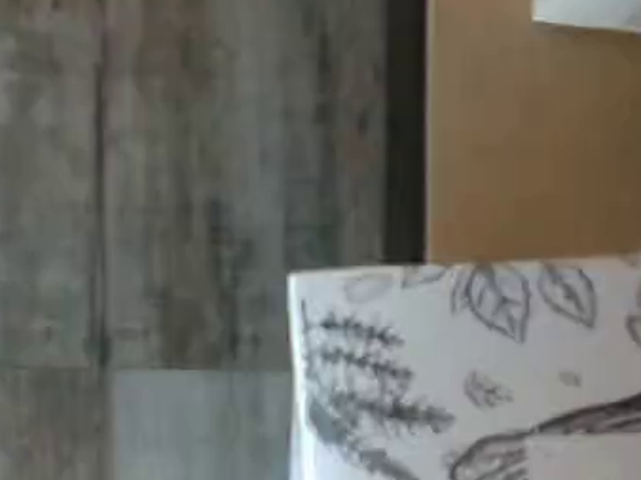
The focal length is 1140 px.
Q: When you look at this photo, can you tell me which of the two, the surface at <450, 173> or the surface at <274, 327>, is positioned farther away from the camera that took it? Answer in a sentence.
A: The farther one is the surface at <274, 327>.
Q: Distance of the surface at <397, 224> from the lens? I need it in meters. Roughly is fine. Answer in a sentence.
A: The surface at <397, 224> sits about 0.42 m away.
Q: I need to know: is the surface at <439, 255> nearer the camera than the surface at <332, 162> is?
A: Yes
